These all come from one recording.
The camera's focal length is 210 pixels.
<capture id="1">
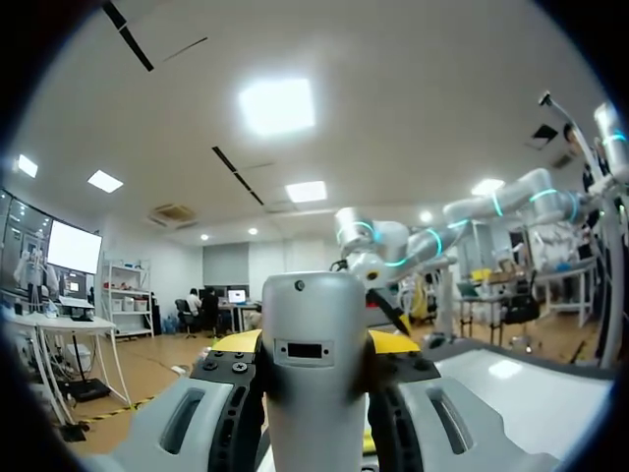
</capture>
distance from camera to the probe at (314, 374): 8 centimeters.
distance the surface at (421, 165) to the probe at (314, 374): 327 centimeters.
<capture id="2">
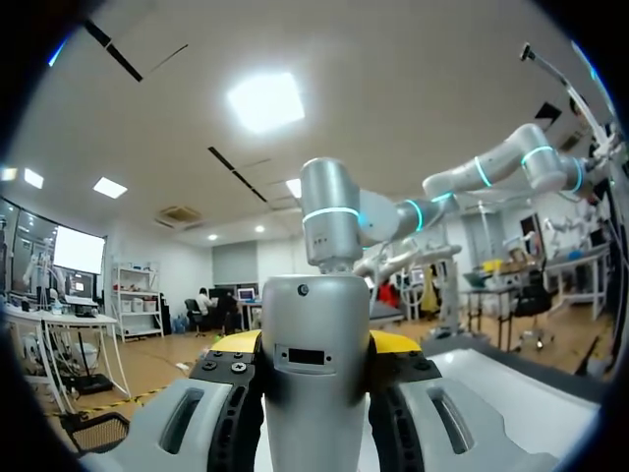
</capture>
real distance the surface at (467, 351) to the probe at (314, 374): 55 centimeters.
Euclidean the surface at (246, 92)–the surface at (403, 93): 148 centimeters.
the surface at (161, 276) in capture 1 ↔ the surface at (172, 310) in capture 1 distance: 89 centimeters.
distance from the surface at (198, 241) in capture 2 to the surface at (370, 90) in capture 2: 524 centimeters.
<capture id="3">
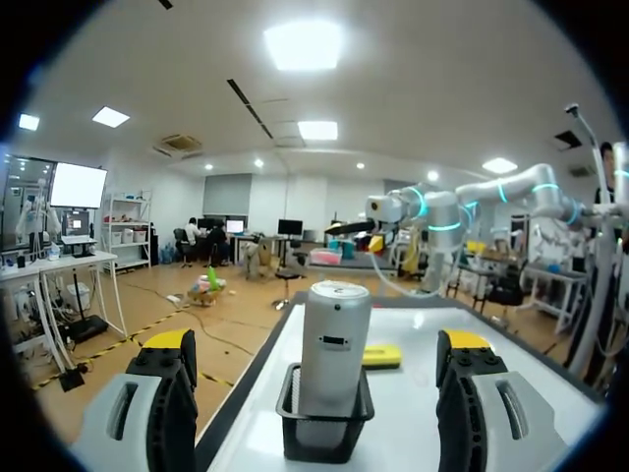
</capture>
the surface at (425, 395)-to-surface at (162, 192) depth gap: 362 centimeters.
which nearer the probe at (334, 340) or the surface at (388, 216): The probe at (334, 340).
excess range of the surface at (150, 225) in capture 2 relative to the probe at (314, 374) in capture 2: 365 centimeters.
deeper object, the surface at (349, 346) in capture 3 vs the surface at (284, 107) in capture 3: The surface at (284, 107) in capture 3.
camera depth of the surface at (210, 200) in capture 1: 322 centimeters.
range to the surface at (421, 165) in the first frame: 270 centimeters.
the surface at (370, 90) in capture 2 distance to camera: 156 centimeters.
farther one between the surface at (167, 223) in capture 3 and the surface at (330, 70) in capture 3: The surface at (167, 223) in capture 3.
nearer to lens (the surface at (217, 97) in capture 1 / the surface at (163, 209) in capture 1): The surface at (217, 97) in capture 1.
